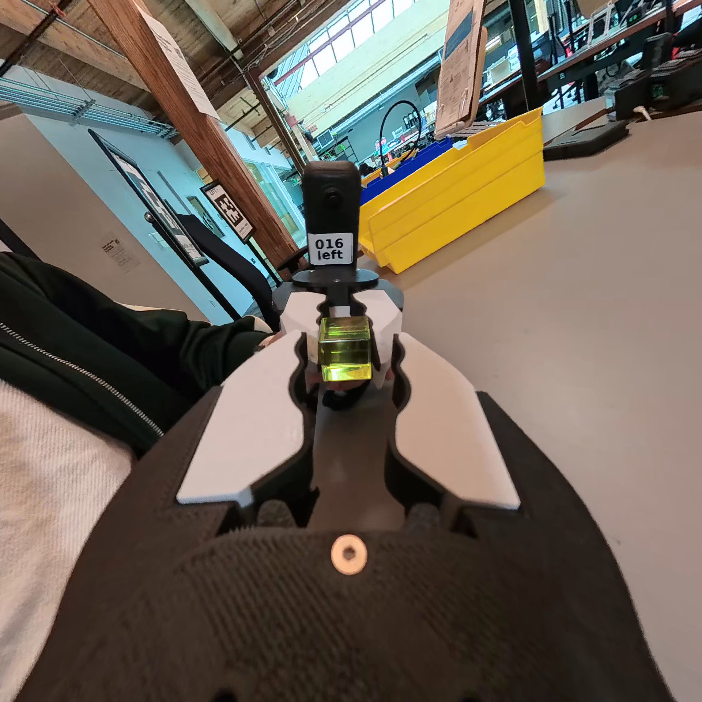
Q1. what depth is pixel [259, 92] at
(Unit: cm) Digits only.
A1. 496.3

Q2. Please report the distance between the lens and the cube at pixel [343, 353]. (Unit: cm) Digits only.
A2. 13.7

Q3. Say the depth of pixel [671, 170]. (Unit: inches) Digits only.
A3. 12.5

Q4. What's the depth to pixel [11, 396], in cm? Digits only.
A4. 22.8

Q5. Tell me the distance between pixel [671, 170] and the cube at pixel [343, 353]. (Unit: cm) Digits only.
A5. 43.9

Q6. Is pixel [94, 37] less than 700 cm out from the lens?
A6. yes

